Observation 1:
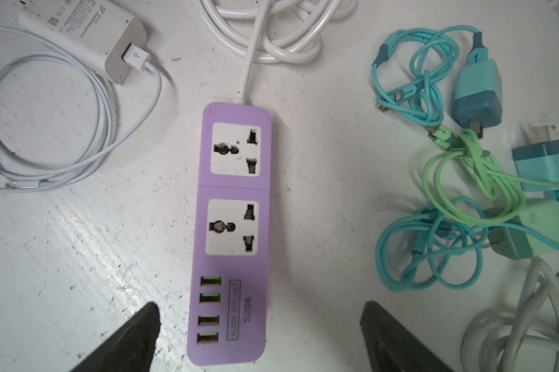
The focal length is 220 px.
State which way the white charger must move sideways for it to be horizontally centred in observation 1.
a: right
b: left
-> a
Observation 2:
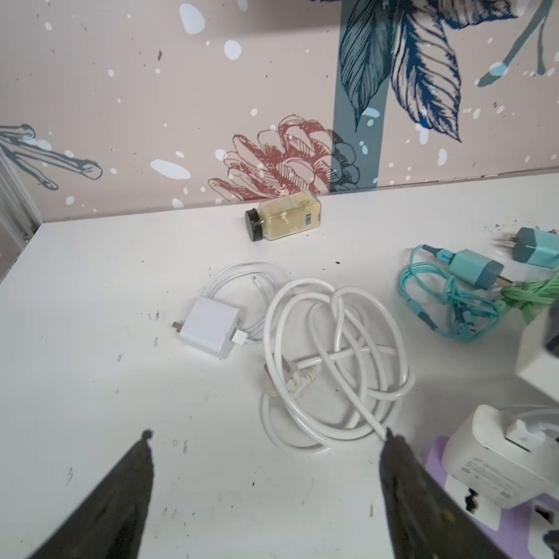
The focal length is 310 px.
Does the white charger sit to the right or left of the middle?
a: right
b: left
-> a
